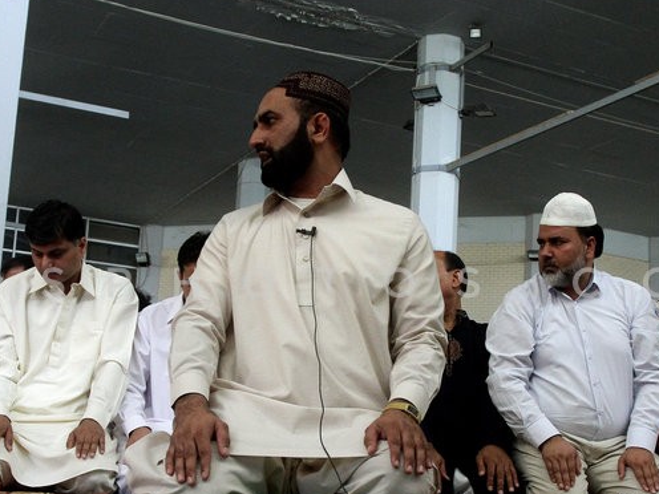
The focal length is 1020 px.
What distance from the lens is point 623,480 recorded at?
369cm

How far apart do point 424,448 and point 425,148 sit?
7.23 m

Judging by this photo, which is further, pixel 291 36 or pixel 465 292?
pixel 291 36

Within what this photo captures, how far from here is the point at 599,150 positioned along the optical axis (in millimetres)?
12481

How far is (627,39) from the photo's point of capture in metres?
9.16

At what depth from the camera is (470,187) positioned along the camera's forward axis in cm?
1435

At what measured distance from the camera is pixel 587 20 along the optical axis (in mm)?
8821

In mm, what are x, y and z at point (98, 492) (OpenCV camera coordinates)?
(-859, 913, 3782)

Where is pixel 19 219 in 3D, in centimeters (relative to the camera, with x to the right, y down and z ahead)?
(-495, -43, 1634)

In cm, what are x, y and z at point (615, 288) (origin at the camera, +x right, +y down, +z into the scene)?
(113, 17, 405)

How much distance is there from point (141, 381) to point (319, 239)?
1764 millimetres

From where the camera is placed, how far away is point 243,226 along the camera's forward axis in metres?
2.68

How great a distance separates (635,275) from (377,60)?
28.8ft

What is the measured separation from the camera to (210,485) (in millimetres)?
2257

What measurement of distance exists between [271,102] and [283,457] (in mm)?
933

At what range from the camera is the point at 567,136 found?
11.9 m

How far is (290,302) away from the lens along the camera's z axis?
2.49m

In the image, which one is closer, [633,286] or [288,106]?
[288,106]

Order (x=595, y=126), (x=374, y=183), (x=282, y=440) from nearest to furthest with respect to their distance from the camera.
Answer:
(x=282, y=440), (x=595, y=126), (x=374, y=183)

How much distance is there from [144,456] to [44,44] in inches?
321

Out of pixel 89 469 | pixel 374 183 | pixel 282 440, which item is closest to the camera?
pixel 282 440

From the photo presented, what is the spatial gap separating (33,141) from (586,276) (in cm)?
1017
